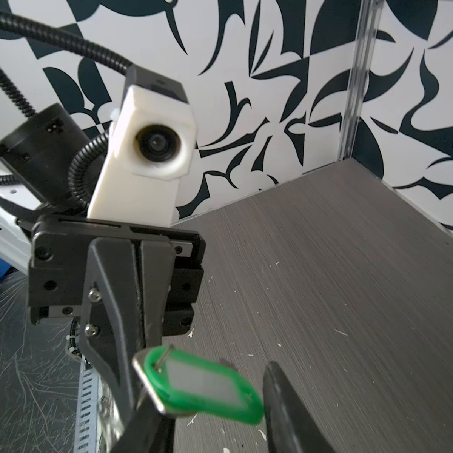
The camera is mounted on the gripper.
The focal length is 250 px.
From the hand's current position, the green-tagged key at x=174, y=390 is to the left.
